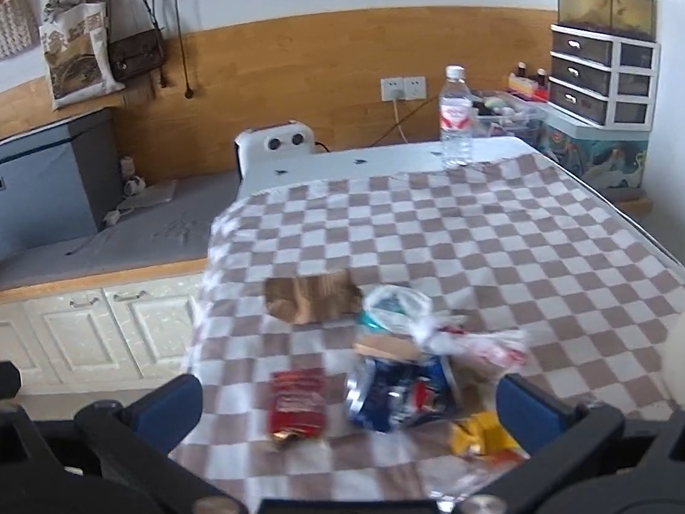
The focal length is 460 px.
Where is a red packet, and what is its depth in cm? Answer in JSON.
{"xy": [297, 411], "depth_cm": 38.8}
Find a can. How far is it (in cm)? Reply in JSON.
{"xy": [389, 395], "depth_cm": 38.7}
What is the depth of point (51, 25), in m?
1.150
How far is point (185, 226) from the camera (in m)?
1.276
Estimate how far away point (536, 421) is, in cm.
10.1
